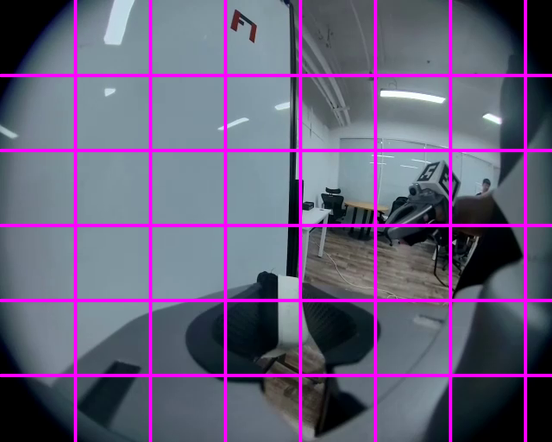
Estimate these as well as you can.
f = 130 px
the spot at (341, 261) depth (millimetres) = 1894
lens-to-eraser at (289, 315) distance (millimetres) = 88
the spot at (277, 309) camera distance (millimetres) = 90
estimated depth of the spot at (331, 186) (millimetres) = 3385
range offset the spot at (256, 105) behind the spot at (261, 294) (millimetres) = 48
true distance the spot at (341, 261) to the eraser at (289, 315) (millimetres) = 2143
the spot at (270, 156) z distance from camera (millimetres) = 190
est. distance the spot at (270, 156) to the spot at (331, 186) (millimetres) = 3635
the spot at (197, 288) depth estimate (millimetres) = 123
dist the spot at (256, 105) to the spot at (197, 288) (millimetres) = 242
